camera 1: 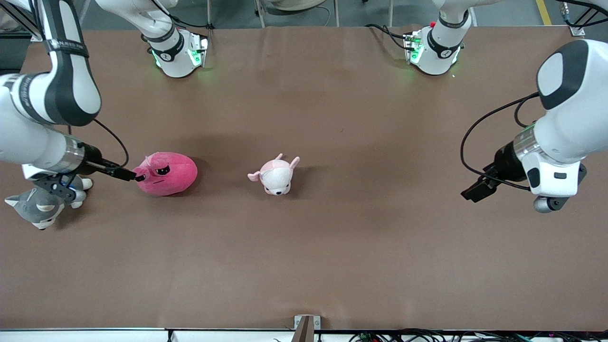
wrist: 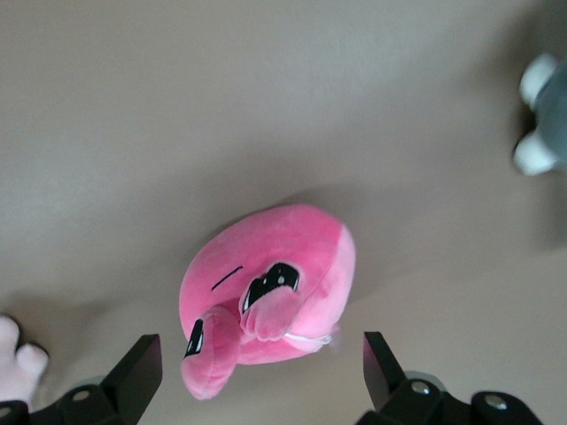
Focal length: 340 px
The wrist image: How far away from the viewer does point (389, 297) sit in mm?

426

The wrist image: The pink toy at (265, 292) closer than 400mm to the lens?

Yep

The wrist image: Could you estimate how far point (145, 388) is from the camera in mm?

132

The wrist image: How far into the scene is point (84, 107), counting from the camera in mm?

372

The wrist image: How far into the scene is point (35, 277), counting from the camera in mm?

431

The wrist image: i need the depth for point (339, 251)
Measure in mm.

305

